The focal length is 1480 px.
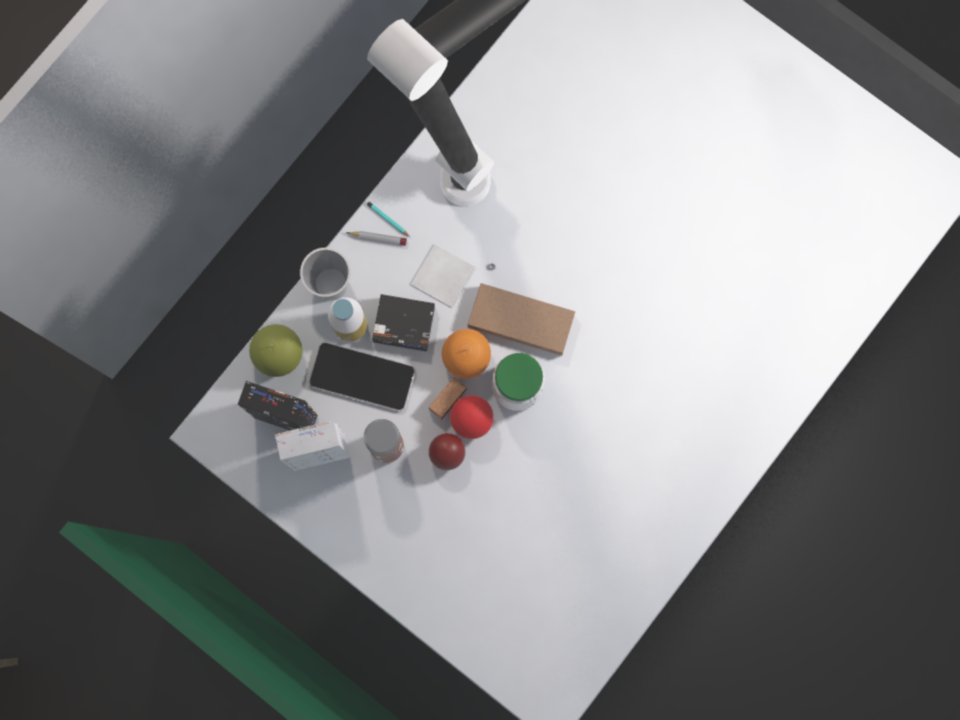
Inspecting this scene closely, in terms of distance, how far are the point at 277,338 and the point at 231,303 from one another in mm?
859

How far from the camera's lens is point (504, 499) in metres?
2.266

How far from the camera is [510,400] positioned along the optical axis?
220.5 cm

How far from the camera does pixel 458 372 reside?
2245mm

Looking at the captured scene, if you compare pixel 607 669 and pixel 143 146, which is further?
pixel 143 146

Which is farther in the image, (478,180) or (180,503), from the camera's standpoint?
(180,503)

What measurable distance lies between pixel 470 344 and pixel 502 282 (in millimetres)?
140

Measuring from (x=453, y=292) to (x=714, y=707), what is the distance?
112.6 cm

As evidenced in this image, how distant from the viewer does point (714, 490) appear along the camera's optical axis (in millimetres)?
2269

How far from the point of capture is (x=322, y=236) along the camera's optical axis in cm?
308.4

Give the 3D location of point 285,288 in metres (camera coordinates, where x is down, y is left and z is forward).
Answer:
(-0.148, 0.403, 3.066)

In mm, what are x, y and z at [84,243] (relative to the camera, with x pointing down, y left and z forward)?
(-191, 650, 2432)

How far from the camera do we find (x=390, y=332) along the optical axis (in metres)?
2.277

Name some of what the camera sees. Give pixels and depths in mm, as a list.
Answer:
- marker [379, 237]: 2319 mm

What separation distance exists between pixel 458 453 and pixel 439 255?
0.322 metres

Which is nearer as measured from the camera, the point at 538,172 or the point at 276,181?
the point at 538,172

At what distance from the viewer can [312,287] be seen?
2281 millimetres

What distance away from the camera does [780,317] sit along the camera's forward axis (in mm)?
2313
